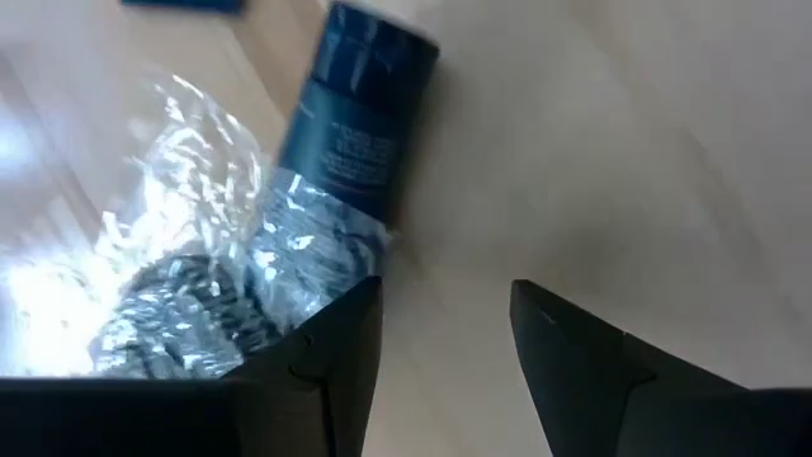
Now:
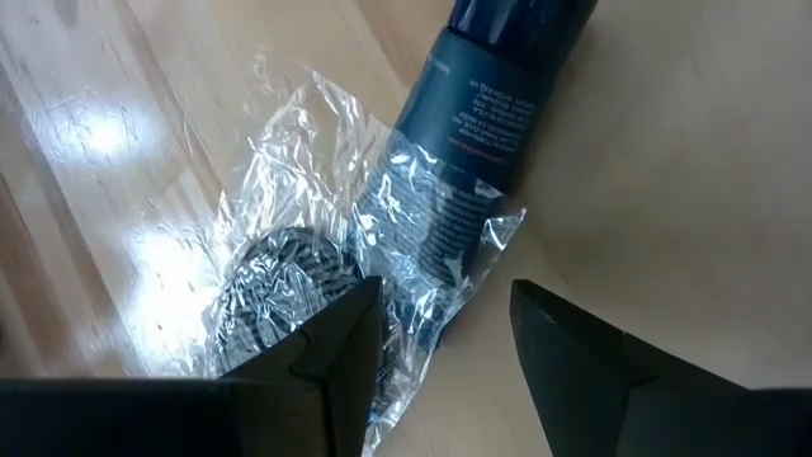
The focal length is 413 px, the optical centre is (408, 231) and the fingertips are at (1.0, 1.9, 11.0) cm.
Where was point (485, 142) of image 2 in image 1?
[352, 177]
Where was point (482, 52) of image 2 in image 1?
[342, 99]
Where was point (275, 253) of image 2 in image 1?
[168, 283]
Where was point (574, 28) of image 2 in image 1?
[423, 74]
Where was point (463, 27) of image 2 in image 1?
[324, 77]
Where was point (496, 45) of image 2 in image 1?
[356, 90]
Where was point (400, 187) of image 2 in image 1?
[292, 219]
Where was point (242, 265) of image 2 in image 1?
[130, 296]
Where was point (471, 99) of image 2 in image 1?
[335, 140]
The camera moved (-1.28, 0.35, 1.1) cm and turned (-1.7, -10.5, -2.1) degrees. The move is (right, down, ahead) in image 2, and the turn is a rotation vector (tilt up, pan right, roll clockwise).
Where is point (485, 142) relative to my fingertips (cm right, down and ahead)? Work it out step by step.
Match in image 1: (352, 177)
Lens distortion: small
Corrected for the turn = (352, 177) rotated by (1.7, 10.5, 2.1) degrees = (430, 164)
Parallax in x = 430 − 485 = -55 px
Pixels from centre = 430 − 408 = 22 px
Depth = (focal length × move right − pixels from centre × move ahead) ÷ parallax = (413 × (-1.28) − 22 × 1.1) ÷ (-55) = (-528.64 − 24.2) ÷ (-55) = -552.84 ÷ (-55) = 10.1 cm
Right of the camera = (x − centre x) × depth ÷ focal length = (485 − 408) × 10.1 ÷ 413 = 1.9 cm
Down from the camera = (y − centre y) × depth ÷ focal length = (142 − 231) × 10.1 ÷ 413 = -2.2 cm
From the fingertips = (right, down, depth) − fingertips = (1.9, -2.2, 10.1) − (1.0, 1.9, 11.0) = (0.9, -4.1, -0.9) cm
Would the fingertips close on that exact spot? no
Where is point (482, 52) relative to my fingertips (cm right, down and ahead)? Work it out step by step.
Match in image 1: (342, 99)
Lens distortion: small
Corrected for the turn = (342, 99) rotated by (1.7, 10.5, 2.1) degrees = (423, 86)
Parallax in x = 423 − 482 = -59 px
Pixels from centre = 423 − 408 = 15 px
Depth = (focal length × move right − pixels from centre × move ahead) ÷ parallax = (413 × (-1.28) − 15 × 1.1) ÷ (-59) = (-528.64 − 16.5) ÷ (-59) = -545.14 ÷ (-59) = 9.2 cm
Right of the camera = (x − centre x) × depth ÷ focal length = (482 − 408) × 9.2 ÷ 413 = 1.6 cm
Down from the camera = (y − centre y) × depth ÷ focal length = (52 − 231) × 9.2 ÷ 413 = -4.0 cm
From the fingertips = (right, down, depth) − fingertips = (1.6, -4.0, 9.2) − (1.0, 1.9, 11.0) = (0.6, -5.9, -1.8) cm
Would the fingertips close on that exact spot? no
